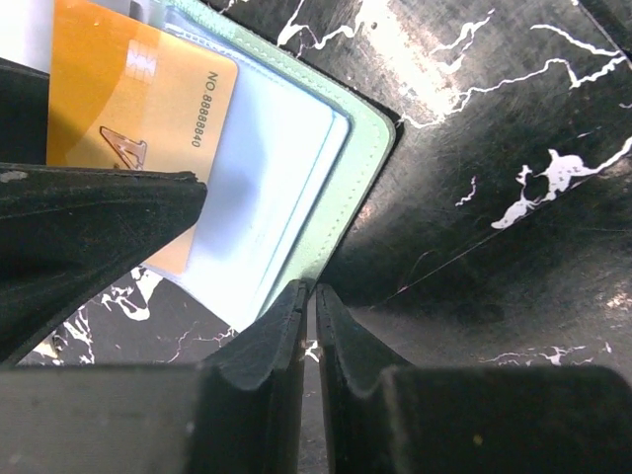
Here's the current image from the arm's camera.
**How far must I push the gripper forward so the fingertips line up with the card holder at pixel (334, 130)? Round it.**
Approx. 2 centimeters

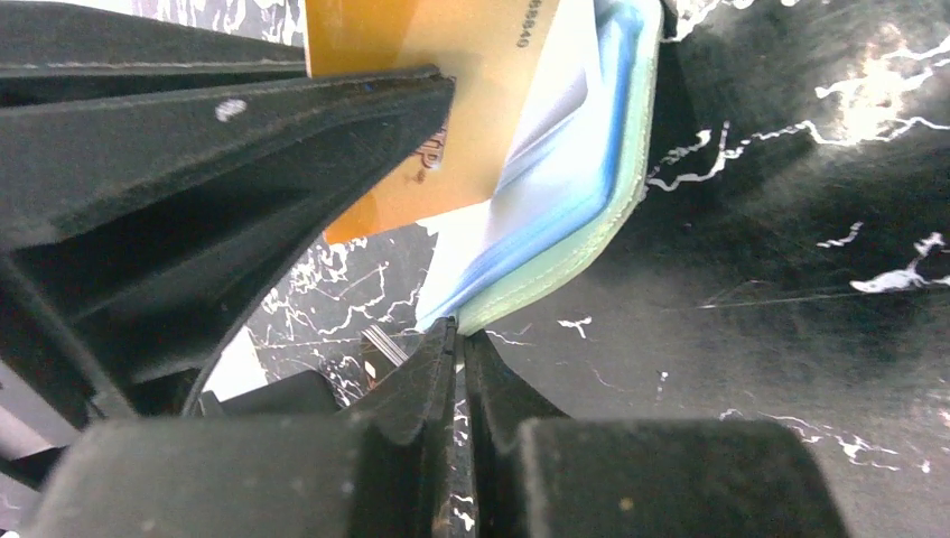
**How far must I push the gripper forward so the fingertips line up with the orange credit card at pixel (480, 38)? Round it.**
Approx. 2 centimeters

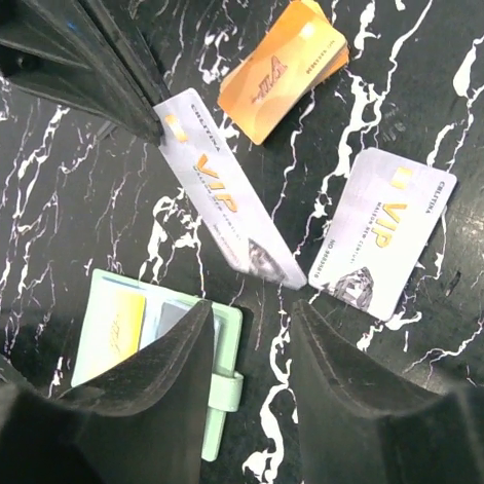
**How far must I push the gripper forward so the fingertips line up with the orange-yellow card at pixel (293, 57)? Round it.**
Approx. 20 centimeters

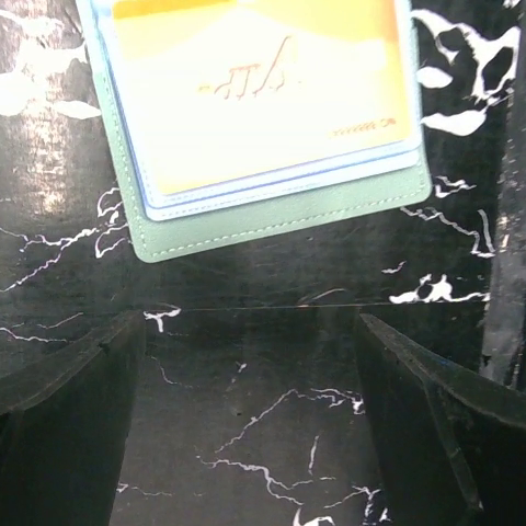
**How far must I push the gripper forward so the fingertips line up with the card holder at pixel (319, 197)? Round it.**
Approx. 4 centimeters

